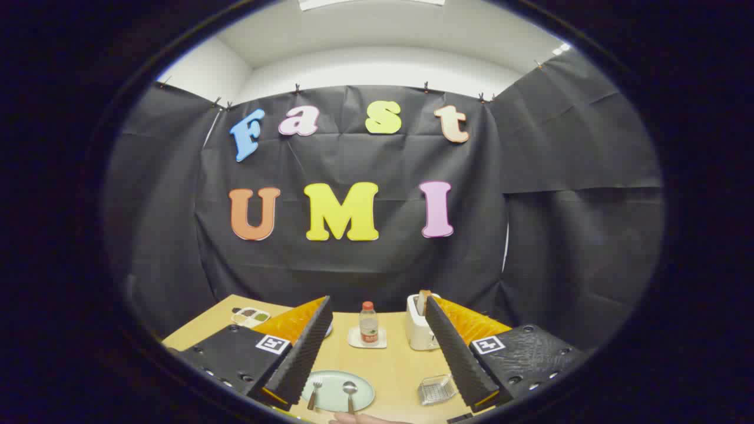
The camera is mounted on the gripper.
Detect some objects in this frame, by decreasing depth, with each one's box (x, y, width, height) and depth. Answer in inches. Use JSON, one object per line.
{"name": "colorful letter", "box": [434, 105, 35, 38], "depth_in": 35.9}
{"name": "colorful letter", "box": [365, 101, 37, 33], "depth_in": 35.2}
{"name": "colorful letter", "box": [419, 181, 35, 57], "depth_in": 35.0}
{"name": "colorful letter", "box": [304, 182, 75, 59], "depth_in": 34.9}
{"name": "colorful letter", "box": [279, 105, 40, 31], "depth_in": 33.8}
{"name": "colorful letter", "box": [229, 187, 51, 54], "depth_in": 32.3}
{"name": "colorful letter", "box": [230, 109, 34, 54], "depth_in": 31.8}
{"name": "white tray", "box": [348, 326, 39, 23], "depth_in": 21.2}
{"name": "plastic bottle", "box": [359, 302, 20, 44], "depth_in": 18.9}
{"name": "white toaster", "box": [406, 294, 33, 56], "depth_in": 17.3}

